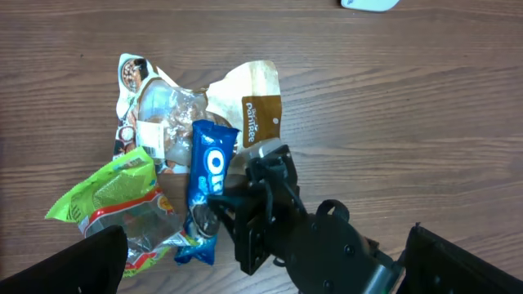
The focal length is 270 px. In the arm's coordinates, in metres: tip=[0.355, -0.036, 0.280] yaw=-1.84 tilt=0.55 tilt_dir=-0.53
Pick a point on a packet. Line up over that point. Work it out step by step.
Packet: at (213, 135)
Going straight down, the gripper lands at: (230, 185)
Gap right in the picture: about -0.023 m
Gap up in the picture: about 0.064 m
Picture right, in the arm's axes = (cos(yaw), sin(yaw)) = (cos(-1.84), sin(-1.84)) = (-0.266, -0.964)
Picture up, in the arm's axes = (-sin(yaw), cos(yaw)) = (0.964, -0.266)
Move = gap right * picture right + gap up * picture up = -0.023 * (-0.266, -0.964) + 0.064 * (0.964, -0.266) = (0.068, 0.005) m
New position = tip + move = (0.355, -0.036) + (0.068, 0.005) = (0.423, -0.031) m
Distance to move = sqrt(0.068^2 + 0.005^2) = 0.068 m
Already lined up (within 0.02 m)? 0.068 >= 0.02, so no
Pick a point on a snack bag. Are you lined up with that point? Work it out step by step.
Snack bag: at (118, 198)
Going straight down, the gripper lands at: (230, 185)
Gap right in the picture: about -0.131 m
Gap up in the picture: about -0.012 m
Picture right, in the arm's axes = (cos(yaw), sin(yaw)) = (cos(-1.84), sin(-1.84)) = (-0.266, -0.964)
Picture up, in the arm's axes = (-sin(yaw), cos(yaw)) = (0.964, -0.266)
Move = gap right * picture right + gap up * picture up = -0.131 * (-0.266, -0.964) + (-0.012) * (0.964, -0.266) = (0.023, 0.129) m
New position = tip + move = (0.355, -0.036) + (0.023, 0.129) = (0.378, 0.093) m
Distance to move = sqrt(0.023^2 + 0.129^2) = 0.131 m
Lined up (within 0.02 m)? 0.131 >= 0.02, so no
